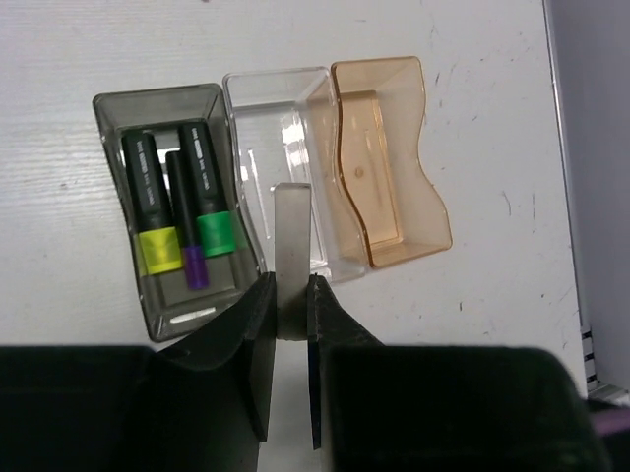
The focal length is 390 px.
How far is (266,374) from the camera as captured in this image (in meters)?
0.107

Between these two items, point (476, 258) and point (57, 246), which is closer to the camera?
point (57, 246)

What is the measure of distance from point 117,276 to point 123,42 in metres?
0.180

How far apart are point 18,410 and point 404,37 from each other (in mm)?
424

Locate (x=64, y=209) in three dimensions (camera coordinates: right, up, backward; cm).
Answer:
(-18.0, 2.2, -28.3)

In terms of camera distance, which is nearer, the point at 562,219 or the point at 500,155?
the point at 500,155

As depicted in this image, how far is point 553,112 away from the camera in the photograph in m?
0.450

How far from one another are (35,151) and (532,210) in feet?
1.586

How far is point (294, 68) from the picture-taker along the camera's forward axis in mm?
340

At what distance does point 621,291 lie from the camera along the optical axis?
481mm

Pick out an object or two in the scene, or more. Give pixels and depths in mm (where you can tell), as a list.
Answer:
- clear open-top plastic box (277, 83)
- tan-orange translucent box (379, 69): 313 mm
- dark smoky translucent box (158, 103): 264 mm
- small flat grey block (292, 231): 133 mm

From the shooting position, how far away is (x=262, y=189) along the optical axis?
333 mm

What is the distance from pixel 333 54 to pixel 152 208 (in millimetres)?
213

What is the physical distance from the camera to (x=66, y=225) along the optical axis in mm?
283

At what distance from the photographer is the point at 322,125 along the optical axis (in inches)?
13.81

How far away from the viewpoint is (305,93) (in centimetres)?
33.0

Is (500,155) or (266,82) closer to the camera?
(266,82)

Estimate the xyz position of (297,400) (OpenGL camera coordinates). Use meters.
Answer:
(-0.009, -0.145, -0.348)
